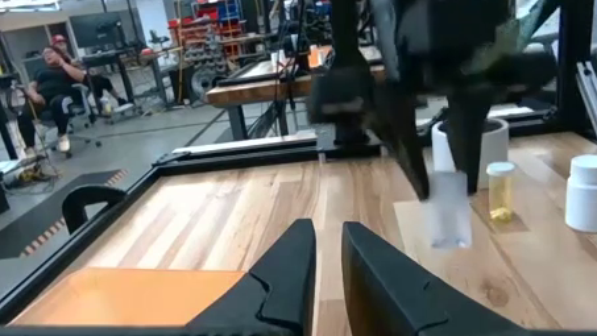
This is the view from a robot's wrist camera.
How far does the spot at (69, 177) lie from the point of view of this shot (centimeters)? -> It's about 377.6 cm away.
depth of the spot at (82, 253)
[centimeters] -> 59.0 cm from the camera.
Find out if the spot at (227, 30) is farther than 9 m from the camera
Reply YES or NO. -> NO
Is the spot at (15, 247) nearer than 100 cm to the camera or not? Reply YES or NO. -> NO
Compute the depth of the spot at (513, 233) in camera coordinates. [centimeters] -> I'd say 45.6 cm.
